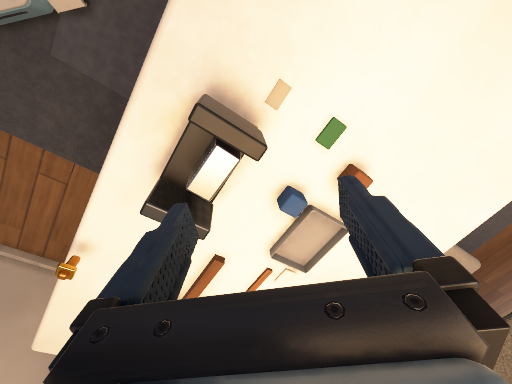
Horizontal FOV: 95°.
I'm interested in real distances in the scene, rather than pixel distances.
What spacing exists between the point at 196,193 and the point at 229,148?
0.317 feet

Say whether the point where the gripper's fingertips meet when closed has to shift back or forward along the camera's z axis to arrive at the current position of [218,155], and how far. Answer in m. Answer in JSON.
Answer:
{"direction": "forward", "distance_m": 0.225}

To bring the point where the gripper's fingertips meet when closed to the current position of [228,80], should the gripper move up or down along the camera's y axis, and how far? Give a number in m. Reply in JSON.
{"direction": "up", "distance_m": 0.218}

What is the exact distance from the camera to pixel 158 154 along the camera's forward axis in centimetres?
49.6

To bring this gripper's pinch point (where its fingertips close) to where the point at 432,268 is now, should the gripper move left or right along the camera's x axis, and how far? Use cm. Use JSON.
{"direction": "right", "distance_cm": 4.7}

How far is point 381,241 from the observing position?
0.286 ft

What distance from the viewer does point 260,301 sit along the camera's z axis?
0.203 ft

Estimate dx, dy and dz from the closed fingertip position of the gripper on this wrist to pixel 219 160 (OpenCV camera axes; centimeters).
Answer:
(-6.4, -6.2, 22.9)

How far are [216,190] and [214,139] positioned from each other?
8.8cm

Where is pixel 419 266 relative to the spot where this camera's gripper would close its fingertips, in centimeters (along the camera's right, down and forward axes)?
(4.5, 1.2, -8.1)

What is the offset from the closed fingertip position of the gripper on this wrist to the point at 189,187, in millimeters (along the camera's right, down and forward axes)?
(-118, -19, 248)

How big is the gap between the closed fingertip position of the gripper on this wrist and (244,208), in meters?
0.431

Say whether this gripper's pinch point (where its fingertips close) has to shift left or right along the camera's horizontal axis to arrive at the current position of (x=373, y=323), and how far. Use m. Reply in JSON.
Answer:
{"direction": "right", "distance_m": 0.021}

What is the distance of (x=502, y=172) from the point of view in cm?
59.7

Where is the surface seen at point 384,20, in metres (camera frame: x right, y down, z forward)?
(0.225, -0.300, 0.414)

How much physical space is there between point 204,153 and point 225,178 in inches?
2.66

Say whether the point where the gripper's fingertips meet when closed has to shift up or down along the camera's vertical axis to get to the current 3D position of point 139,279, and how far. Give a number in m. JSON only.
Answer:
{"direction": "down", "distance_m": 0.024}

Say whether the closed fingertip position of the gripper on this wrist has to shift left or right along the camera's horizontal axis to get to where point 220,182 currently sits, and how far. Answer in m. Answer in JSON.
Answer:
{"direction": "left", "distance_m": 0.065}

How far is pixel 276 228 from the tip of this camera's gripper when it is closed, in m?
0.479

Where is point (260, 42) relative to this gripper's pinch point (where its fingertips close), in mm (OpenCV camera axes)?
(3, -273, 261)
